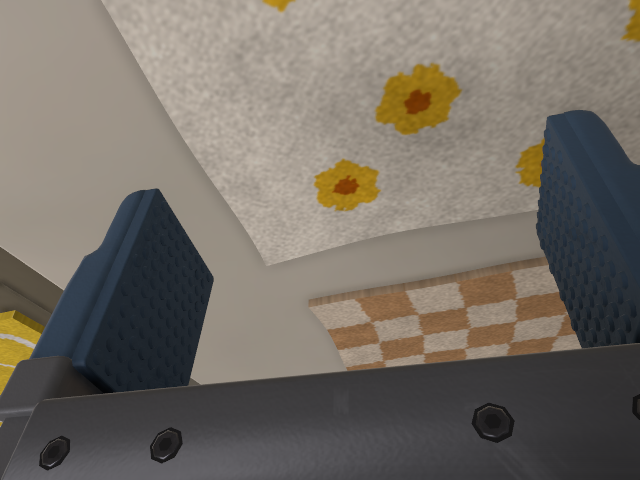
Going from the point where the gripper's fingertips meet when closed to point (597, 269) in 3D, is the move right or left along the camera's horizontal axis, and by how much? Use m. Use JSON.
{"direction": "right", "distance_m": 0.043}

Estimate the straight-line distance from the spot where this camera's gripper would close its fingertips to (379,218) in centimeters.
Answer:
12.4

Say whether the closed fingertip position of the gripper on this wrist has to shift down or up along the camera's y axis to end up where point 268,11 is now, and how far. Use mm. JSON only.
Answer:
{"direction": "up", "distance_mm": 69}

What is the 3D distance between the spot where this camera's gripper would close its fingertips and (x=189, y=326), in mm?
54

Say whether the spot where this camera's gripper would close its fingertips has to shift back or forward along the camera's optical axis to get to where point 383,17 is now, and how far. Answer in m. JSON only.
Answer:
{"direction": "forward", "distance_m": 0.036}

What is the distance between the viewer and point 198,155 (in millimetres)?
216

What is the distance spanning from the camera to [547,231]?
12.2 cm

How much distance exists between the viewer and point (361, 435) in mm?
61

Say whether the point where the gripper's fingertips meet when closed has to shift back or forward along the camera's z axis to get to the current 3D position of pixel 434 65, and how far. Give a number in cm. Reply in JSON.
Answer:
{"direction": "forward", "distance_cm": 5.1}

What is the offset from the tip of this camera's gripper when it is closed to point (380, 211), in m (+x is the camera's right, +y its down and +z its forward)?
(0.022, -0.006, 0.117)

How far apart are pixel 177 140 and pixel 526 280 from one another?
22.2 cm

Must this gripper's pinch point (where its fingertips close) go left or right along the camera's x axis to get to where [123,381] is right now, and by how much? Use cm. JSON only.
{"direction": "left", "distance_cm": 4.9}

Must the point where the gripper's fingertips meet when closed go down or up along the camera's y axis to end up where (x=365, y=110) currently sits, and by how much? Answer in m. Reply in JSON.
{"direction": "up", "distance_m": 0.045}

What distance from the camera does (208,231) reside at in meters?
0.27

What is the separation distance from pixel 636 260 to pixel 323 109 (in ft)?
0.46

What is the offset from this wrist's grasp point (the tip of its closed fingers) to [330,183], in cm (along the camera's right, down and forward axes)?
(-0.4, -1.9, 10.1)

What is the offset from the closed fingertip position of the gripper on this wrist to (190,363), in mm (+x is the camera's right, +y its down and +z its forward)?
(-43, 41, -1)

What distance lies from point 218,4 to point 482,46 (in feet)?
0.31

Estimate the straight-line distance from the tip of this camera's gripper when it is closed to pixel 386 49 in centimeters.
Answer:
7.7

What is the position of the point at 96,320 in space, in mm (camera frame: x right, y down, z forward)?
(-45, 16, 98)
